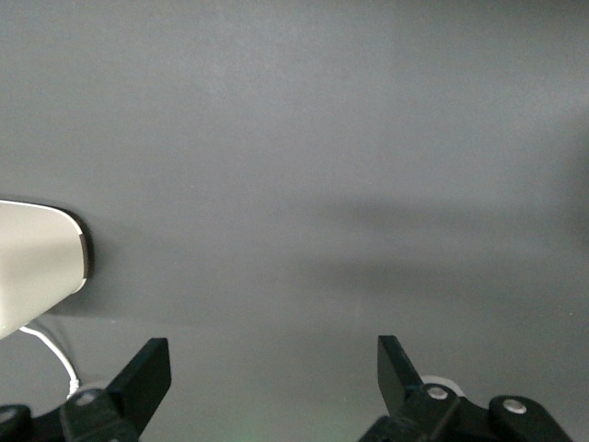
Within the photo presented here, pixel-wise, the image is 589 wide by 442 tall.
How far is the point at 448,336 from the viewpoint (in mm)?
522

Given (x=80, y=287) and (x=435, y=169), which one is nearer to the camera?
(x=435, y=169)

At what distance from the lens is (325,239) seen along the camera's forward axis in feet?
1.62

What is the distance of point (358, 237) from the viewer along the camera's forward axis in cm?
49.1

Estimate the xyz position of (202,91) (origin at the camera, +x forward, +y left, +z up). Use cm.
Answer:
(45.3, 12.2, 17.0)

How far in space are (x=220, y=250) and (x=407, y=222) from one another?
0.26 metres

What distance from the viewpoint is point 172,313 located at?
1.797 ft

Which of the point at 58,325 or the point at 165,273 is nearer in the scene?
the point at 165,273

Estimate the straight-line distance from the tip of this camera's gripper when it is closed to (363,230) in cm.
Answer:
34.3

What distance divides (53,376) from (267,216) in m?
0.47

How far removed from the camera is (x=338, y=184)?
473mm

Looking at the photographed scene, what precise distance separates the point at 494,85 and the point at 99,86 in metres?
0.50

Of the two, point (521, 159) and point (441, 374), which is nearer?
point (521, 159)

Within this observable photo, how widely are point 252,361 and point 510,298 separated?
15.42 inches

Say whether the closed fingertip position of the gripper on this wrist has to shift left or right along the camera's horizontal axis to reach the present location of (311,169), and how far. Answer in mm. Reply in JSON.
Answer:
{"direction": "right", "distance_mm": 29}

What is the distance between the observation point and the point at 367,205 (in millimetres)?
478

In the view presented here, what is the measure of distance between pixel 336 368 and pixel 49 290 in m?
0.41

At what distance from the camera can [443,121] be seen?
441mm

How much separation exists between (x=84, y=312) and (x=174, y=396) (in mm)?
201

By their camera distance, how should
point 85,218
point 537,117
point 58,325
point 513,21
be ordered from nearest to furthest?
point 513,21
point 537,117
point 85,218
point 58,325

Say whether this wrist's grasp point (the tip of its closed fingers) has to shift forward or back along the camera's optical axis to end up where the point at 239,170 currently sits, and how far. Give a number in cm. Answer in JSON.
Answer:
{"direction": "forward", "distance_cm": 31.4}

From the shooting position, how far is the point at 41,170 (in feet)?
1.64

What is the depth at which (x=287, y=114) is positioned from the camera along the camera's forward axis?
453 mm

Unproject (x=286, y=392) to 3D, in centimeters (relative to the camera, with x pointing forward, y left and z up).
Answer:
(57.2, 1.7, -27.0)

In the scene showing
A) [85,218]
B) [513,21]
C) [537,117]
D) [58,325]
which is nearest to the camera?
[513,21]

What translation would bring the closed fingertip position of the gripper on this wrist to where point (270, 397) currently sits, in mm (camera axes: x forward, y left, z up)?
(413, 34, -218)

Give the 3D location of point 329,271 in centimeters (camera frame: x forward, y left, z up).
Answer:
(50.8, -4.5, -6.6)
